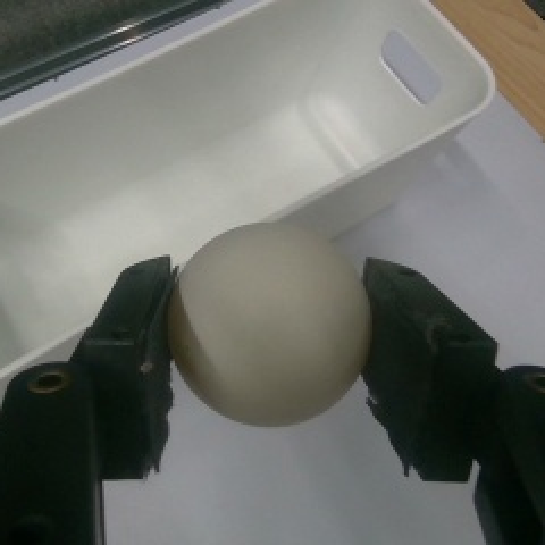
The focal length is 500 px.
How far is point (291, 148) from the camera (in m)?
0.303
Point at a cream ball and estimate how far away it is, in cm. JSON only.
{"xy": [271, 341], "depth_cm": 8.8}
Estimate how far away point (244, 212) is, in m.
0.290
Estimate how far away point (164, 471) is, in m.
0.244
